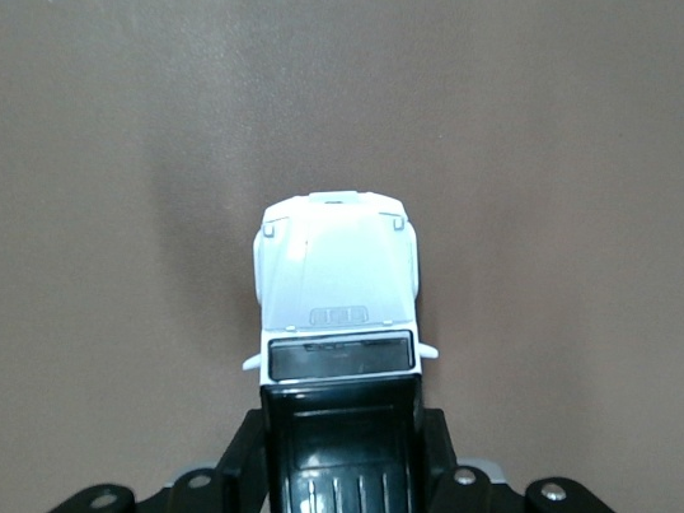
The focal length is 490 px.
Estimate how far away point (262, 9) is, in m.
0.170
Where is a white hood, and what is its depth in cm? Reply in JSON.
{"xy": [337, 274], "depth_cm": 14.7}
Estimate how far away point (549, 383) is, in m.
0.189
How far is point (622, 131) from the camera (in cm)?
18.6
